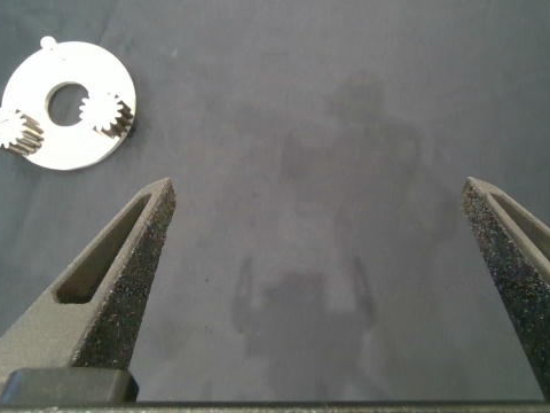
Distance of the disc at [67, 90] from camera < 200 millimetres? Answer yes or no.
no
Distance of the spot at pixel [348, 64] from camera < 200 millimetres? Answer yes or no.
no
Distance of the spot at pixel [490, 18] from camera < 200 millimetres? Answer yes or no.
no
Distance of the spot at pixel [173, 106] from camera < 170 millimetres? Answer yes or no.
no
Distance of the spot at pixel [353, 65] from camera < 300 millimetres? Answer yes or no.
no
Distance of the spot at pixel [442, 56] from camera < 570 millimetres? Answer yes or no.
yes
